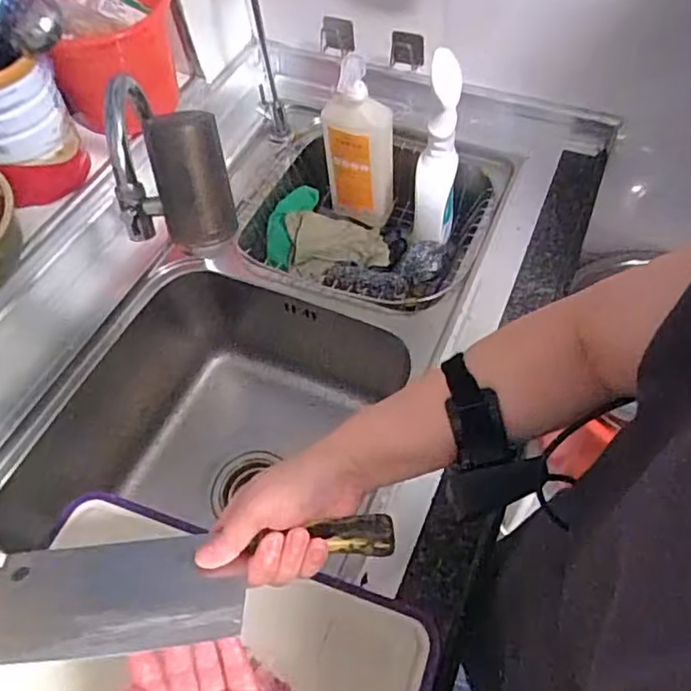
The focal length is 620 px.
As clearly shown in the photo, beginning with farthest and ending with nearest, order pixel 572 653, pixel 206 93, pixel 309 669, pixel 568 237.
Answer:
pixel 206 93 > pixel 568 237 > pixel 309 669 > pixel 572 653

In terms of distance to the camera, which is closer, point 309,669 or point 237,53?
point 309,669

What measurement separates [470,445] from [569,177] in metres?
0.461

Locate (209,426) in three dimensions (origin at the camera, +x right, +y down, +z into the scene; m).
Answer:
(-0.184, 0.109, 0.876)

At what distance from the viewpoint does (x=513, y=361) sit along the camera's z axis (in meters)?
0.413

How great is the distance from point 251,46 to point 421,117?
0.260m

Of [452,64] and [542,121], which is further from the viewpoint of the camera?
[542,121]

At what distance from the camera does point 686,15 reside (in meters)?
0.548

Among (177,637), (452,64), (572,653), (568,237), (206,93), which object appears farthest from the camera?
(206,93)

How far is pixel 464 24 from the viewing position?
2.242 ft

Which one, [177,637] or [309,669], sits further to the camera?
[309,669]

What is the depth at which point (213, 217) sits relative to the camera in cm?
53.1

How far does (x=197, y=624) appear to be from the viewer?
41.0 centimetres

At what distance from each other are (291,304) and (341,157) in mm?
197

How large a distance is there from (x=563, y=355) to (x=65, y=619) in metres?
0.356

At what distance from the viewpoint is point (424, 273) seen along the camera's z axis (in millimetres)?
798

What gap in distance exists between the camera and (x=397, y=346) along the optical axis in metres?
0.721

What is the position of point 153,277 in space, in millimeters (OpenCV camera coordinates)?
(-227, -83, 754)

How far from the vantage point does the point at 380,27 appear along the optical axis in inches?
29.29

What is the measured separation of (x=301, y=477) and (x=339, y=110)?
46.2 centimetres

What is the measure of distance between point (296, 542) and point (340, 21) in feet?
2.051

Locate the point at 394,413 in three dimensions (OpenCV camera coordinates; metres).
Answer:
(0.035, 0.047, 0.437)

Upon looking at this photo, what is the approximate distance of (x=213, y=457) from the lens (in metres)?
0.873
